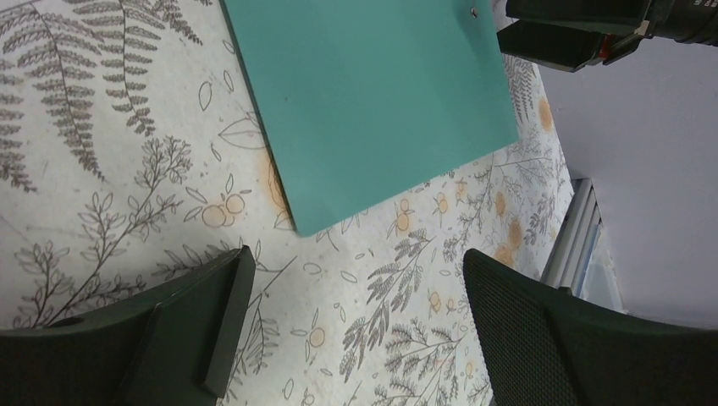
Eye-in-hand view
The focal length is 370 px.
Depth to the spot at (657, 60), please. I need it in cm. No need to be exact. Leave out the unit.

43

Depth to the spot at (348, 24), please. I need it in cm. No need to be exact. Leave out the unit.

21

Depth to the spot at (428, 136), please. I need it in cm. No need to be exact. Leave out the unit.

25

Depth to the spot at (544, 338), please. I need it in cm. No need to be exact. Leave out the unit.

8

